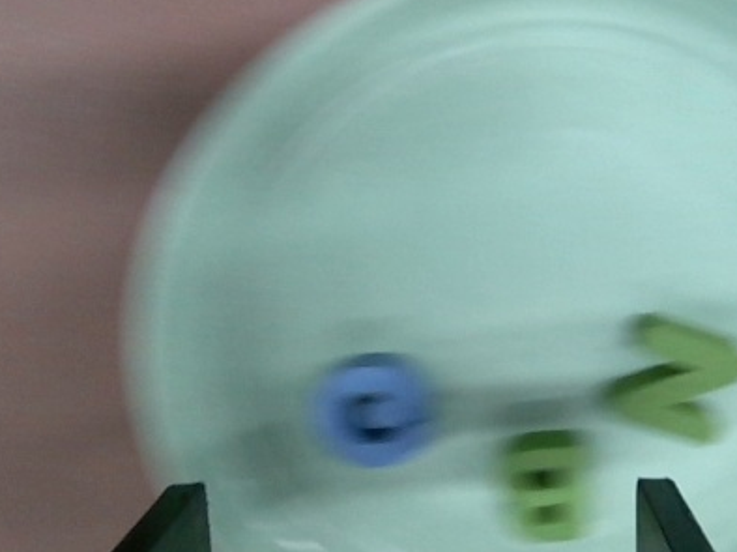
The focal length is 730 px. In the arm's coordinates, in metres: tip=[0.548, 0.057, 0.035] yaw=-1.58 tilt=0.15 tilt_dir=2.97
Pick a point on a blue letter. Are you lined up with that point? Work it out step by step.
Blue letter: pixel (369, 408)
Where the gripper would land: (431, 417)
Gap right in the picture ≈ -0.017 m
Gap up in the picture ≈ 0.003 m
Picture right, in the arm's axes = (cos(yaw), sin(yaw)) = (cos(-1.58), sin(-1.58)) = (-0.009, -1.000)
Picture up, in the arm's axes = (-sin(yaw), cos(yaw)) = (1.000, -0.009)
Move = gap right · picture right + gap up · picture up = -0.017 · (-0.009, -1.000) + 0.003 · (1.000, -0.009) = (0.003, 0.017) m
Target = tip + move = (0.548, 0.057) + (0.003, 0.017) = (0.551, 0.074) m
Length of the move = √(0.003² + 0.017²) = 0.017 m
Lined up (within 0.02 m)? 0.017 < 0.02, so yes
